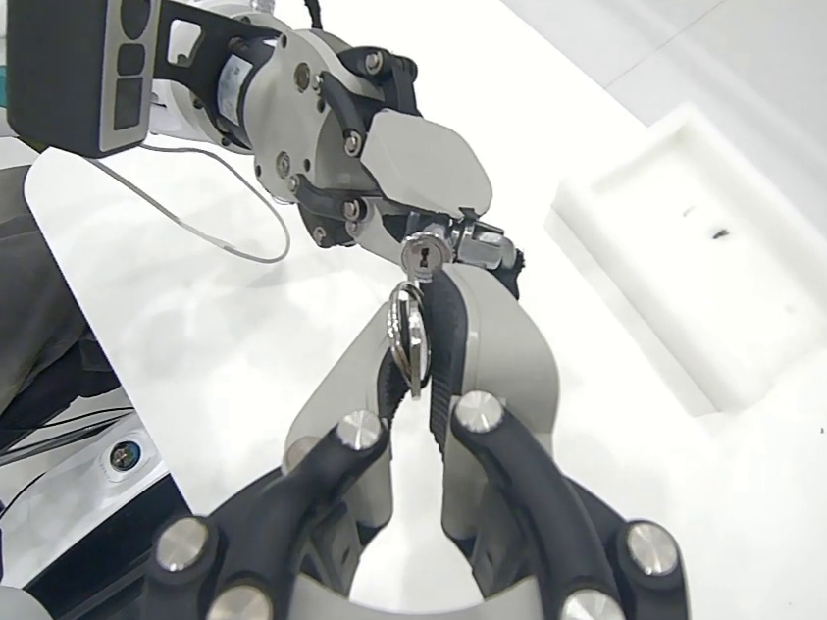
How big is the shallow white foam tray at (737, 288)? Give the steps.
Real span ≈ 24.1 cm
Edges: (627, 159), (791, 363)
Apparent span = sqrt((791 - 627)^2 + (363 - 159)^2) = 262 px
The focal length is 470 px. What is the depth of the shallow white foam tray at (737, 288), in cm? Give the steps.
Distance = focal length * real span / apparent span = 470 * 24.1 / 262 = 43.2 cm
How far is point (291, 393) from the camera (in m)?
0.45
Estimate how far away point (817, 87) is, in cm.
121.4
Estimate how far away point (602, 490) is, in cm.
40.6
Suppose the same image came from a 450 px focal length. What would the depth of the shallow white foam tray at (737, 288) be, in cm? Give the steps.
Distance = focal length * real span / apparent span = 450 * 24.1 / 262 = 41.4 cm
